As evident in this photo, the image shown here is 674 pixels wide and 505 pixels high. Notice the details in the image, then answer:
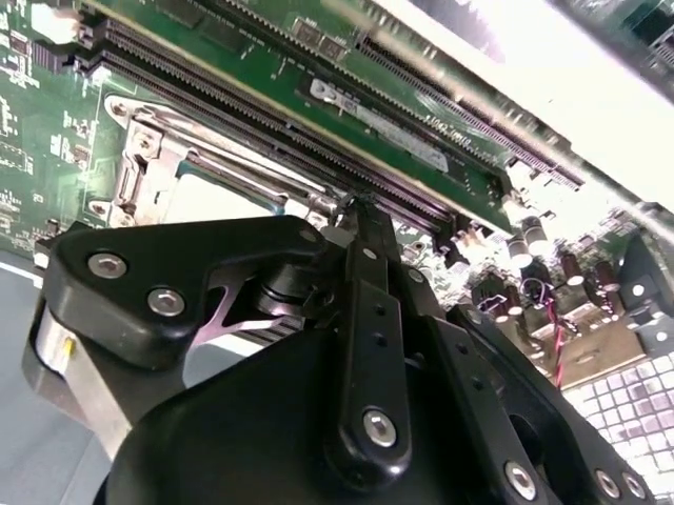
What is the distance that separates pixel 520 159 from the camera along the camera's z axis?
0.474ft

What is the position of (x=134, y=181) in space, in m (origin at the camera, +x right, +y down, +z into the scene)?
(-0.079, -0.027, 0.163)

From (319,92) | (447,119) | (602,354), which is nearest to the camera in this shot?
(319,92)

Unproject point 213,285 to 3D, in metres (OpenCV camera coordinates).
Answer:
(-0.027, 0.008, 0.092)

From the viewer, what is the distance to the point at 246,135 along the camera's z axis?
14.5 cm

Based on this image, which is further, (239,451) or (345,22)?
(345,22)

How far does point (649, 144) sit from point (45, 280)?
101mm

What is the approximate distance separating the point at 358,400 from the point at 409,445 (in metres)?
0.010

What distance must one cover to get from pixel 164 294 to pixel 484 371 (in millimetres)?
67

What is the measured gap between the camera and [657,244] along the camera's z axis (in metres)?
0.155

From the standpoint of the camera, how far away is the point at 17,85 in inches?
5.65

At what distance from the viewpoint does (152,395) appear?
0.228 feet

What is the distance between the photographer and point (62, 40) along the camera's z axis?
11.2cm

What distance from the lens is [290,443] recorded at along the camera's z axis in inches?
2.50

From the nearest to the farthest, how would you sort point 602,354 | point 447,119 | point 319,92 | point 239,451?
point 239,451 → point 319,92 → point 447,119 → point 602,354

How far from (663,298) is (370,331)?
138mm

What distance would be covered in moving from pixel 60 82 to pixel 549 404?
0.177m

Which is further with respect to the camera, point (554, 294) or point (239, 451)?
point (554, 294)

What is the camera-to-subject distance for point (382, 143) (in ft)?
0.388

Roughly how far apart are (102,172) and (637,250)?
0.217 m

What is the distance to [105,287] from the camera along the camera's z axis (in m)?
0.070

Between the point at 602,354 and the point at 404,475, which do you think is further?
the point at 602,354

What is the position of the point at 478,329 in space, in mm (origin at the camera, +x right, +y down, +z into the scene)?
(40, 23, 116)
